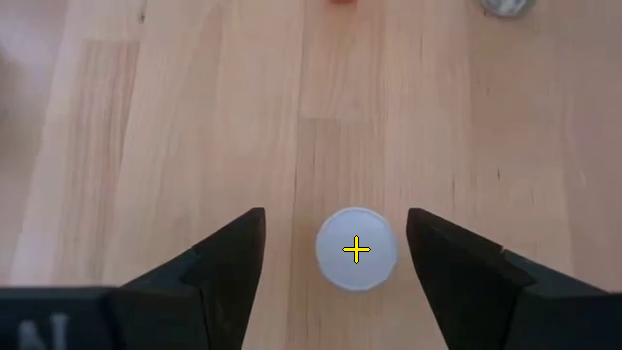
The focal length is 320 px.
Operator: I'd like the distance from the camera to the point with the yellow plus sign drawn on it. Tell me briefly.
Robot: Somewhere near 9.8 centimeters.
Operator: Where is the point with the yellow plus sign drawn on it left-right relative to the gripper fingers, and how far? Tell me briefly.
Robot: My estimate is 0.4 centimeters right.
